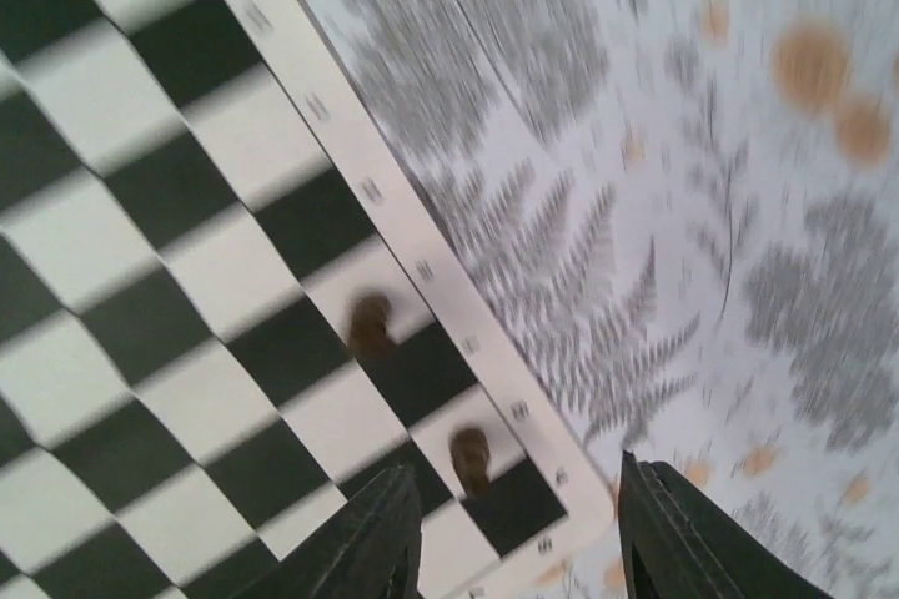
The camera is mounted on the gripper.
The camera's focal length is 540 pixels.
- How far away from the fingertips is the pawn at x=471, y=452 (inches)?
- About 5.5in from the pawn at x=471, y=452.
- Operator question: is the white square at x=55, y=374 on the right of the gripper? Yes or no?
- No
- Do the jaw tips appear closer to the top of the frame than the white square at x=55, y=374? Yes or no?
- No.
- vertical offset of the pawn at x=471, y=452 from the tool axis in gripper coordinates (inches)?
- Go 3.3in down.
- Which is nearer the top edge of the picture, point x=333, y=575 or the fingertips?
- The fingertips are nearer the top of the picture than point x=333, y=575.
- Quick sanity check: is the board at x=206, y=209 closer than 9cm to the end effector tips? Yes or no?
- No
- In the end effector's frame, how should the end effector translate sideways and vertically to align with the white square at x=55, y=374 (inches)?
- It's 7.0in to the left and 1.5in down.
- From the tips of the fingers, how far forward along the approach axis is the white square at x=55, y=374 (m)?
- That'd be 0.092m.
